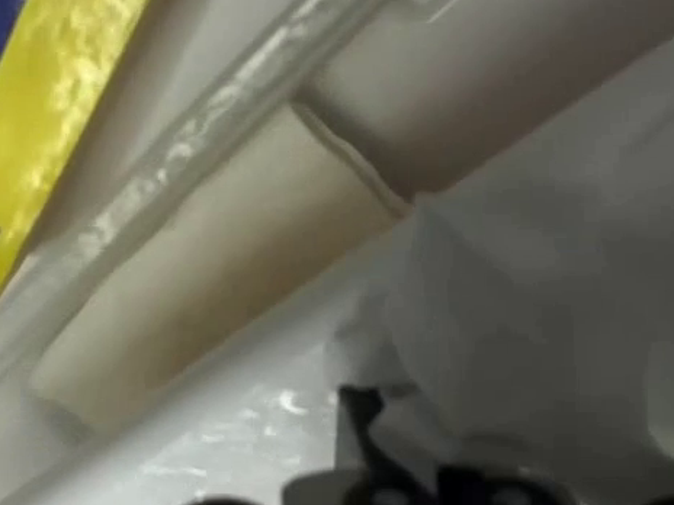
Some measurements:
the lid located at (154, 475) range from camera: 18.9 centimetres
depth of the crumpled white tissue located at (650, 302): 16.5 centimetres
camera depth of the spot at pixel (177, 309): 29.4 centimetres
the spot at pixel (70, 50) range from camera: 23.0 centimetres
